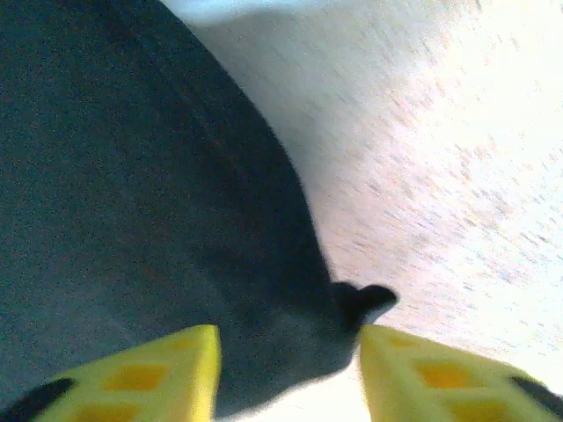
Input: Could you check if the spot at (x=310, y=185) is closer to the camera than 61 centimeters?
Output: Yes
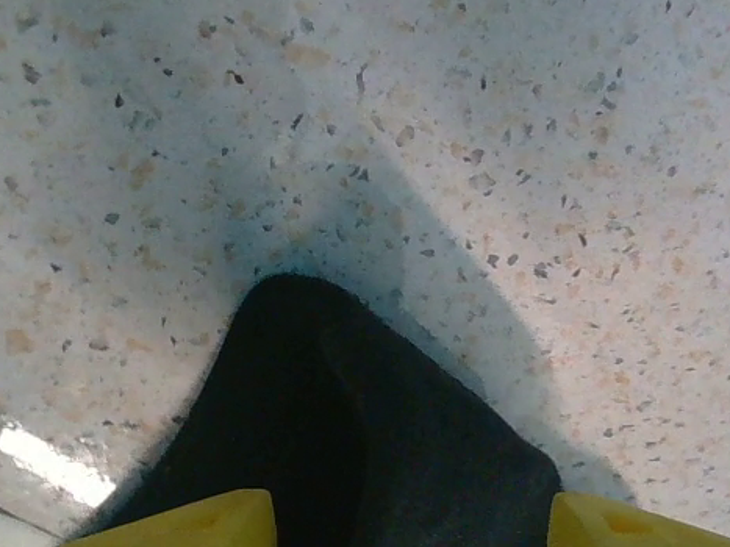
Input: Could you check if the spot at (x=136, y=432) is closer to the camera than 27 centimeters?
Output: Yes
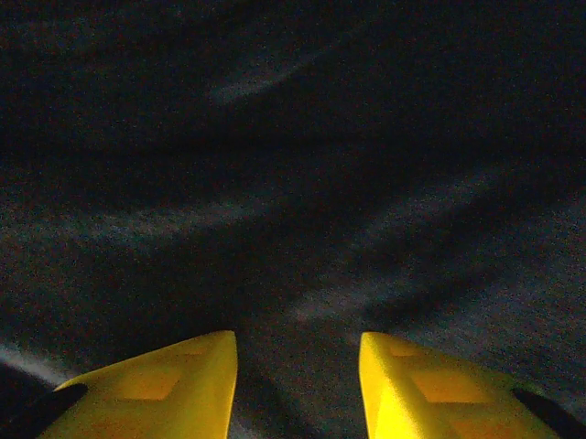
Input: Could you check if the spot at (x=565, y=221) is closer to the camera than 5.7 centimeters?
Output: No
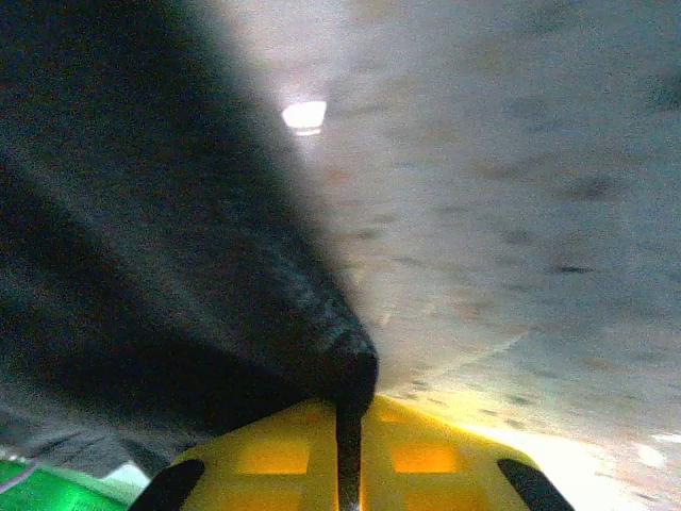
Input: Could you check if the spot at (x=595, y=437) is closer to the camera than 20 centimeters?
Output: Yes
